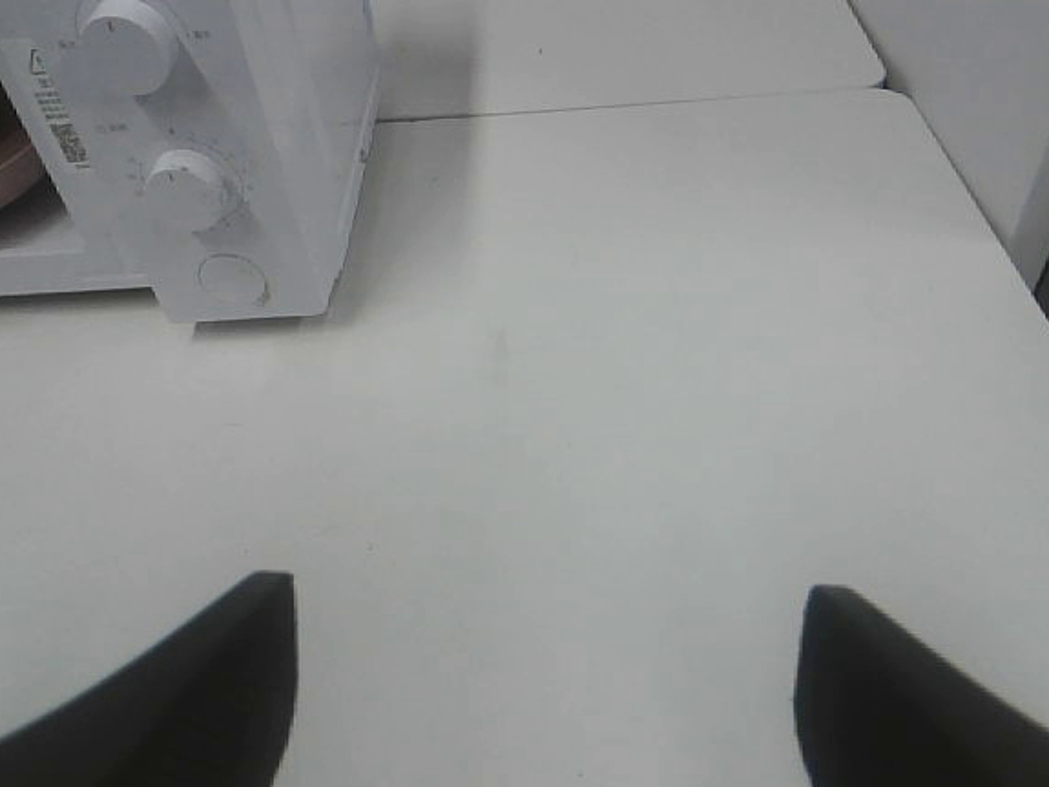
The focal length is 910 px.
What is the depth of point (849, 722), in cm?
10.6
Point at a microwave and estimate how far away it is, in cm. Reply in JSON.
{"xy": [188, 145], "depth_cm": 45.0}
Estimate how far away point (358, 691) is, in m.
0.38
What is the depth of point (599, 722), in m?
0.37
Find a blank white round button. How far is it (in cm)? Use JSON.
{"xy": [230, 278], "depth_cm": 50.9}
